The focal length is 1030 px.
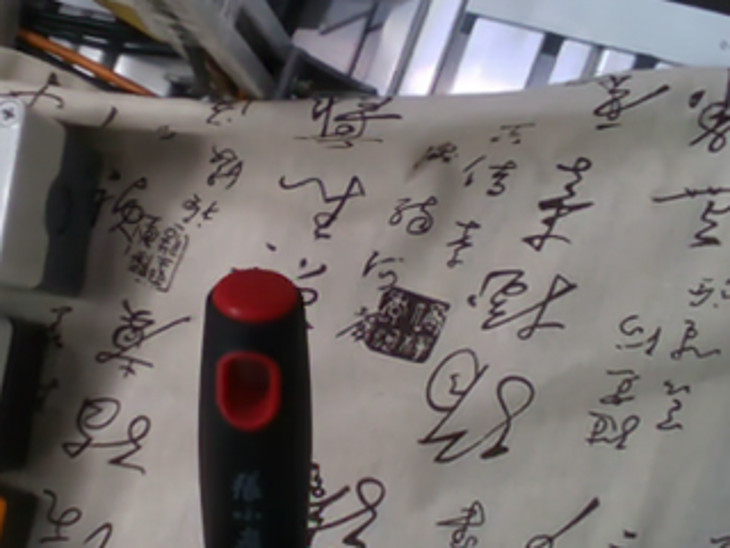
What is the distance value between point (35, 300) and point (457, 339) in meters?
0.202

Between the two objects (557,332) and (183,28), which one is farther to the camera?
(557,332)

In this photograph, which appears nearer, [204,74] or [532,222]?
[204,74]

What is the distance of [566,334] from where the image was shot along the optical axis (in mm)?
441

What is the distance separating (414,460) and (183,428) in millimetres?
105

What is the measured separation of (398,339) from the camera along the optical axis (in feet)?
1.501

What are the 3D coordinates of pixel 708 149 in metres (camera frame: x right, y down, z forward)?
(0.143, -0.052, 0.449)

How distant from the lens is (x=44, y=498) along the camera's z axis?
472mm

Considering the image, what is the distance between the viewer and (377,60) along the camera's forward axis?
0.483m

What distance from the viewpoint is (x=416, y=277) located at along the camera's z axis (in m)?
0.461

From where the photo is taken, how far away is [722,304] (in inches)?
17.12

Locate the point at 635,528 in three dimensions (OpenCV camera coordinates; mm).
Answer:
(110, 104, 432)

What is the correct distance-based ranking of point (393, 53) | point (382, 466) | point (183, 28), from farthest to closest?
1. point (393, 53)
2. point (382, 466)
3. point (183, 28)

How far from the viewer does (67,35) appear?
0.509 m

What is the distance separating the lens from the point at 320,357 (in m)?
0.460

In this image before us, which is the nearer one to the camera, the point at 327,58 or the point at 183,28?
the point at 183,28

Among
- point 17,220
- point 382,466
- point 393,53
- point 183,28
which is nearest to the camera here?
point 183,28

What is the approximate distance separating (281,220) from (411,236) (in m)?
0.060

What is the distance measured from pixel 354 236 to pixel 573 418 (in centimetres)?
12.2

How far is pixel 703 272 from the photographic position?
0.440 meters

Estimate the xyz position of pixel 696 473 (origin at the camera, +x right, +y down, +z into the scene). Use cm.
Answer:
(13.4, 8.1, 43.3)

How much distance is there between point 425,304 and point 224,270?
0.304 feet
